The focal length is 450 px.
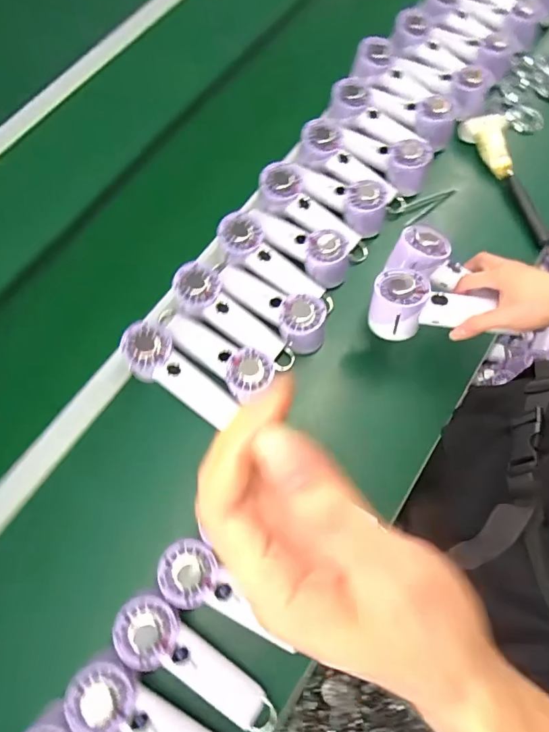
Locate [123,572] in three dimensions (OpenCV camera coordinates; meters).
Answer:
(-0.260, 0.357, 0.775)

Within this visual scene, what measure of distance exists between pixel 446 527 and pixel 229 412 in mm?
289

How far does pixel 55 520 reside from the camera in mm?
766

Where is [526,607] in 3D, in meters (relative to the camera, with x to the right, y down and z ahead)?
(0.196, 0.187, 0.350)

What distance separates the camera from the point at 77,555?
762mm

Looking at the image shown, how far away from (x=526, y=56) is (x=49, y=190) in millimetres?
1207

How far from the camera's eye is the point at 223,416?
591mm

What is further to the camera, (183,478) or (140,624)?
(183,478)

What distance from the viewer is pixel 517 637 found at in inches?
13.70

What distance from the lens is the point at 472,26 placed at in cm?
89.9

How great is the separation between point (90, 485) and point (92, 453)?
56 millimetres

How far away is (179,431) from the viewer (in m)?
0.877

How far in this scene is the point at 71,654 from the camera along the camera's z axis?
65.6 centimetres

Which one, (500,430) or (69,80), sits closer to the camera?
(500,430)

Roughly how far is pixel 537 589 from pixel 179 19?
4.236 feet

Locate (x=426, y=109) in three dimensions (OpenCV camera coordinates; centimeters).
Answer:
(25.7, -43.4, 76.3)

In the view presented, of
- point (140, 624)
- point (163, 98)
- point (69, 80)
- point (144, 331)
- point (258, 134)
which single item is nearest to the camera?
point (140, 624)

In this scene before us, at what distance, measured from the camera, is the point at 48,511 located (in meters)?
0.765

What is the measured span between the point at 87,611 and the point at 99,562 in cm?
7.7

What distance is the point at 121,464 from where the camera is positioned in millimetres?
836

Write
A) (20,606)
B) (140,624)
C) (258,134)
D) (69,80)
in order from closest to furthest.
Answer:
(140,624) → (20,606) → (69,80) → (258,134)

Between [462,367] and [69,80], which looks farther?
[69,80]

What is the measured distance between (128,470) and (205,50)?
111.5 cm
